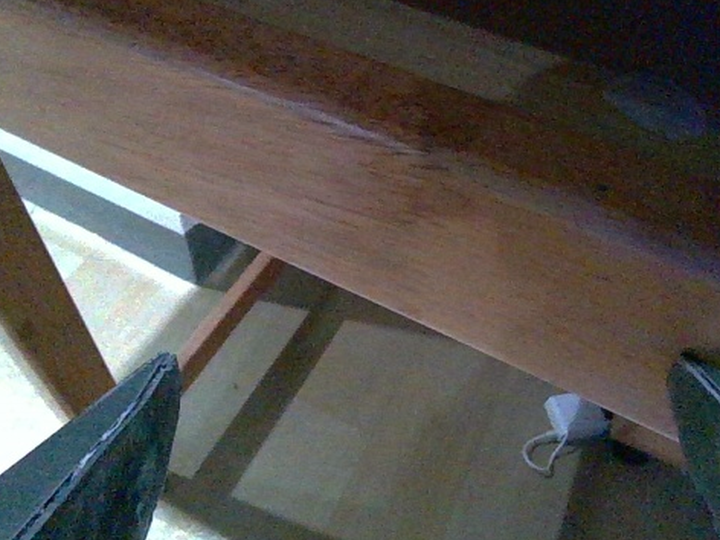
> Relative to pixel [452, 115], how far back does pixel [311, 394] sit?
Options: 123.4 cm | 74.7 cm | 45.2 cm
74.7 cm
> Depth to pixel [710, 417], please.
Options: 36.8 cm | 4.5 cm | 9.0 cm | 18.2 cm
9.0 cm
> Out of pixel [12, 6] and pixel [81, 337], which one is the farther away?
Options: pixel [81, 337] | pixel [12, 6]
pixel [81, 337]
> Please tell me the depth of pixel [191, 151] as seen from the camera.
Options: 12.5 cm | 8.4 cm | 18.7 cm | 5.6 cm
12.5 cm
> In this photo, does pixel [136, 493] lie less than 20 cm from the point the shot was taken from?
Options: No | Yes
Yes
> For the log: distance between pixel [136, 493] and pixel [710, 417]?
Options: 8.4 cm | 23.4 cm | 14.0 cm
8.4 cm
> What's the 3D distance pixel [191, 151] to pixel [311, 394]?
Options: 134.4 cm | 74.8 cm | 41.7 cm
74.8 cm
